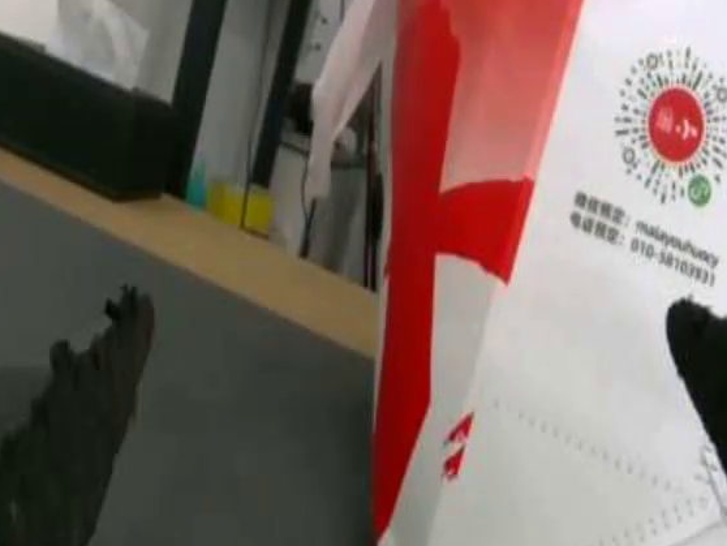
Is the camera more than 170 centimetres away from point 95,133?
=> no
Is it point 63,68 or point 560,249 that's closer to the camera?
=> point 560,249
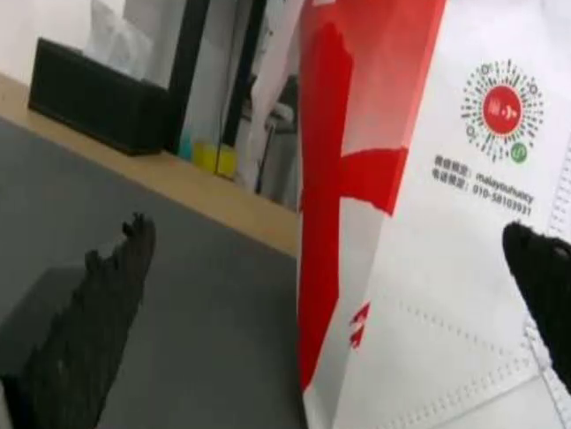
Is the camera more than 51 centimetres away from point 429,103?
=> no
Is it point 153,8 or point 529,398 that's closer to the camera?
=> point 529,398
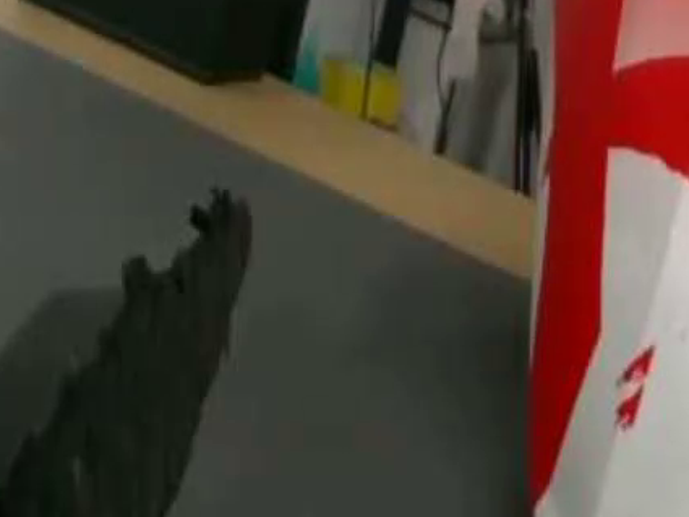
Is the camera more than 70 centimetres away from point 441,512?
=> no
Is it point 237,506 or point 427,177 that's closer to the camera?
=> point 237,506
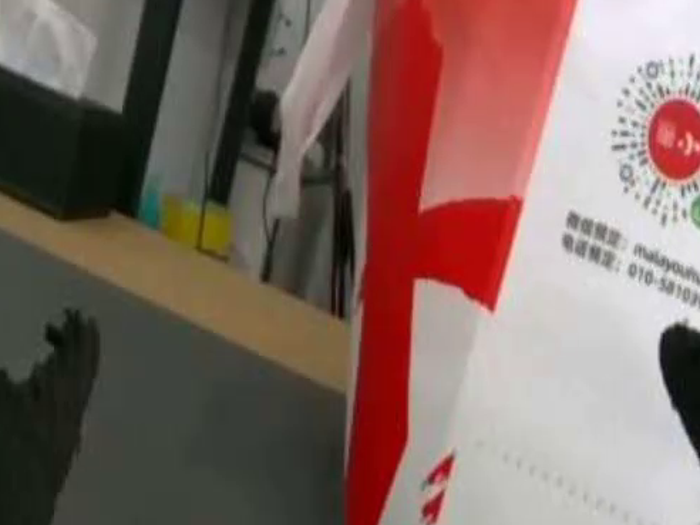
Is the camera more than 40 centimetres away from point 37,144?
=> yes
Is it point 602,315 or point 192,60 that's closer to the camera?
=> point 602,315
